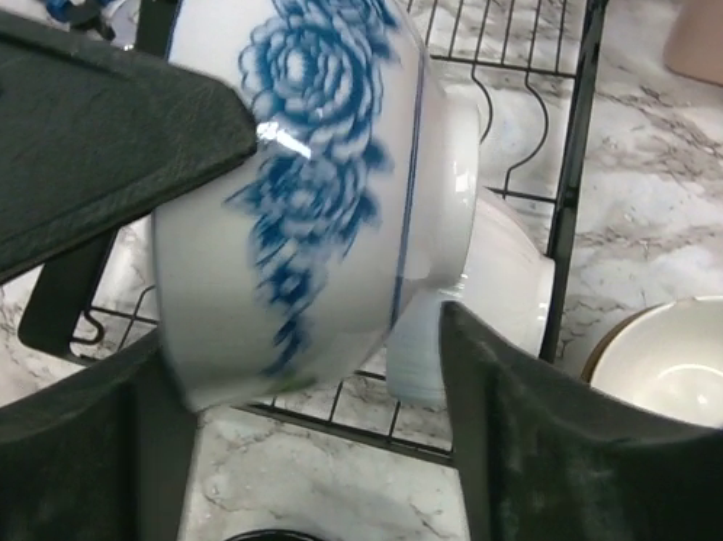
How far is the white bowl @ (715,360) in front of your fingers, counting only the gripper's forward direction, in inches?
Roughly 2.3 inches.
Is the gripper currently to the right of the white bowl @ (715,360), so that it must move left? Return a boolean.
False
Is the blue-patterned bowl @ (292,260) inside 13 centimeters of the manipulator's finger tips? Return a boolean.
True
